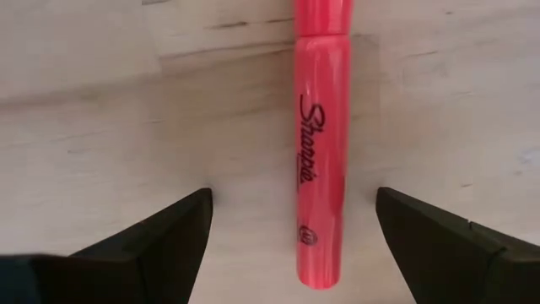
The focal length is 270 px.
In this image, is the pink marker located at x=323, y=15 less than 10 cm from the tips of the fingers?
Yes
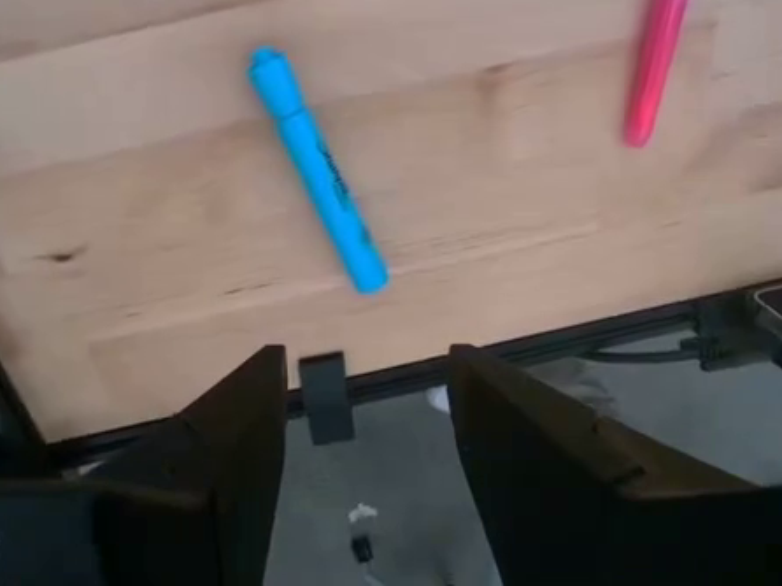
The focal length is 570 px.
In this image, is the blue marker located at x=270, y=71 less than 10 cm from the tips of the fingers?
No
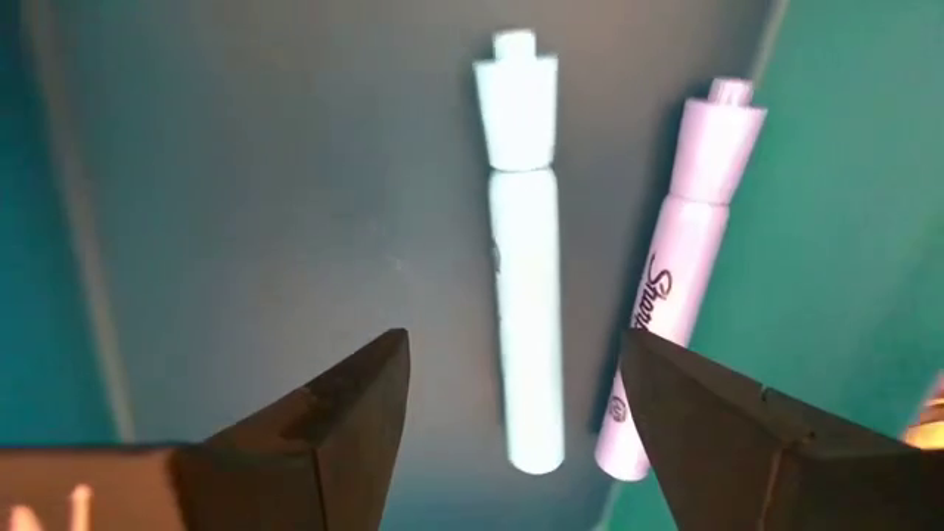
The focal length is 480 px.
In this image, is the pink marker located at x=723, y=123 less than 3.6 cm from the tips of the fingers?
No
